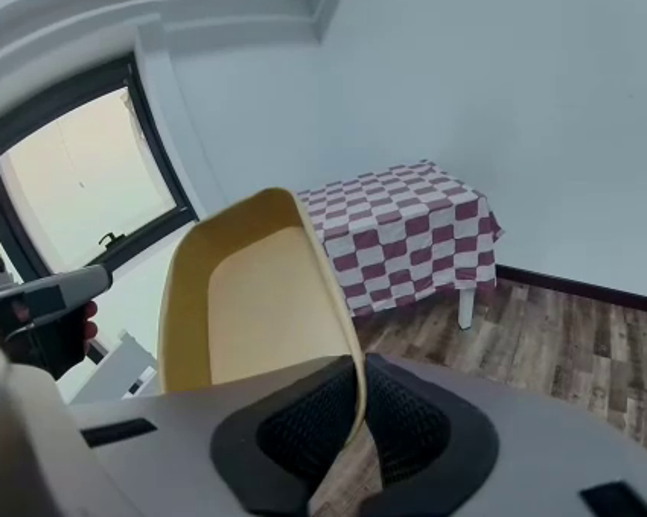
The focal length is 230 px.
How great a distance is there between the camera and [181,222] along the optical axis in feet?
3.900

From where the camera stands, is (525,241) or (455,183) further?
(525,241)

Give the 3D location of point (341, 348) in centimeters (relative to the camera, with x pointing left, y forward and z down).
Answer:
(-1.0, 13.8, 5.6)

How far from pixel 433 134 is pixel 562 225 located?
0.834 m

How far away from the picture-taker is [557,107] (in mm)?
529

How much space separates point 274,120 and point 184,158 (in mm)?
518

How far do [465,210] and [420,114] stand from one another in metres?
0.693

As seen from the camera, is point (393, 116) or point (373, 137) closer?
point (393, 116)

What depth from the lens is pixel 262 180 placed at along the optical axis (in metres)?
1.177

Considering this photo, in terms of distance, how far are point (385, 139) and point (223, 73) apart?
955 millimetres

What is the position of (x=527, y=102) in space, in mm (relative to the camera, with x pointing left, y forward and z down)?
(-842, 615, -665)

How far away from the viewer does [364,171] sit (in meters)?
1.508

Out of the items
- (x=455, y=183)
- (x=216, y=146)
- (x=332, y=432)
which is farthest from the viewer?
(x=216, y=146)

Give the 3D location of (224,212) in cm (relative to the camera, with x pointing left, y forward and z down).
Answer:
(7.8, 17.6, -3.5)

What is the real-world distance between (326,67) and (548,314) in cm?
199.8

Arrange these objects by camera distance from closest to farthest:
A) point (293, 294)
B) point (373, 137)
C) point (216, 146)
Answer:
1. point (293, 294)
2. point (216, 146)
3. point (373, 137)

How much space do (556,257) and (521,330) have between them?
0.454m

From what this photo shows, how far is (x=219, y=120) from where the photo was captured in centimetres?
96.0

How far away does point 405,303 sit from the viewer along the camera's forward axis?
89.3cm

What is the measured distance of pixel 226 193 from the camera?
1.075m

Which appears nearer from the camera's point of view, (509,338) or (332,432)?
(332,432)

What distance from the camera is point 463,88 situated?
2.552 feet

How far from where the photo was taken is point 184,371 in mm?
154
